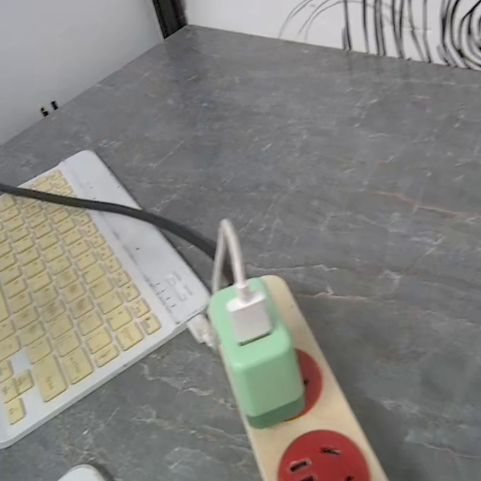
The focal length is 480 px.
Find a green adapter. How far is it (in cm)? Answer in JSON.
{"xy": [263, 366], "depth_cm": 17.7}
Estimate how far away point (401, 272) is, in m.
0.29
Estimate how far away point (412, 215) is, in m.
0.32
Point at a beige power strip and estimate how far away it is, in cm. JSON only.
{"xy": [311, 476], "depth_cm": 19.1}
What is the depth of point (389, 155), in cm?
36.5
